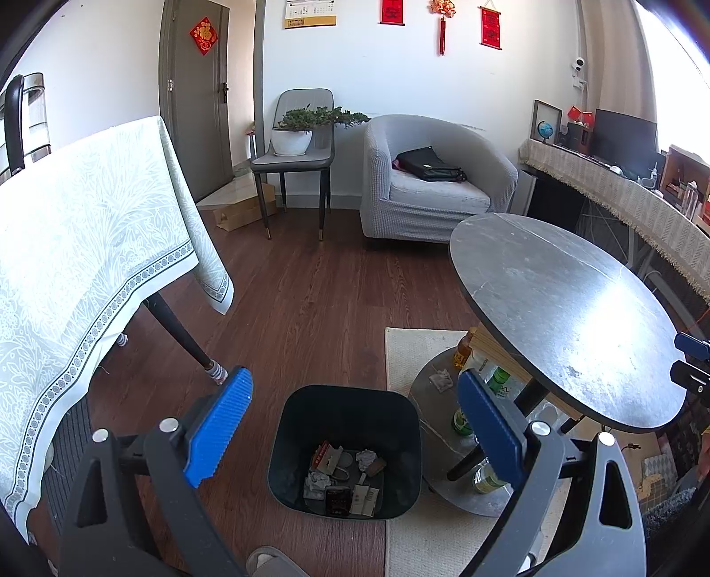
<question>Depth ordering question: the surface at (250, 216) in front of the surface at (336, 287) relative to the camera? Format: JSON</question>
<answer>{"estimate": false}</answer>
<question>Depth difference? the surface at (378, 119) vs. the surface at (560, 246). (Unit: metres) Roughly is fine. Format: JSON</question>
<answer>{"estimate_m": 0.8}</answer>
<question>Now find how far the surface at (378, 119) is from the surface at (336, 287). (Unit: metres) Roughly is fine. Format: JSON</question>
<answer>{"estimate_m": 0.9}</answer>
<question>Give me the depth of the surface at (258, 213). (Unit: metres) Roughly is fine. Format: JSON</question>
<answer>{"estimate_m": 1.6}</answer>
